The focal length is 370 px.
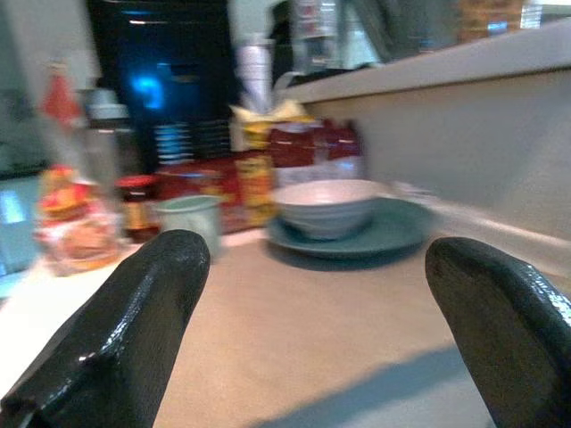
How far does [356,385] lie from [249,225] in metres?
0.375

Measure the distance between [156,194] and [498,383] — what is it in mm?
571

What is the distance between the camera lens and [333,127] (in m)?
0.627

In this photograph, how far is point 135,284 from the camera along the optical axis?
67 mm

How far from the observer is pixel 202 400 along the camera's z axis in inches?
9.84

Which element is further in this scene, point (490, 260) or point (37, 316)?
point (37, 316)

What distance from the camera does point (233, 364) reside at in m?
0.283

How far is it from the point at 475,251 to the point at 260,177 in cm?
52.1

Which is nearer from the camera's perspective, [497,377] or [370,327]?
[497,377]

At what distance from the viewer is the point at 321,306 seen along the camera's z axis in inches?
13.74

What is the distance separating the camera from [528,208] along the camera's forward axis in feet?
1.280

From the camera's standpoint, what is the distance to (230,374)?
0.892 feet

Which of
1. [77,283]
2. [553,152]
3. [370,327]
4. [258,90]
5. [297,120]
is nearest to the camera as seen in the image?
[370,327]

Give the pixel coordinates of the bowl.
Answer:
(326, 205)

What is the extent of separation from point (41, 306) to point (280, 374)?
1.008 feet

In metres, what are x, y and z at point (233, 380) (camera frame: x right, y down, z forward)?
(-0.041, 0.121, 0.266)

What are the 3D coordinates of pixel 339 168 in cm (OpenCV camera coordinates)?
(8.7, -8.0, 62.5)

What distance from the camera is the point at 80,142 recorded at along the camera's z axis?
23.24 inches
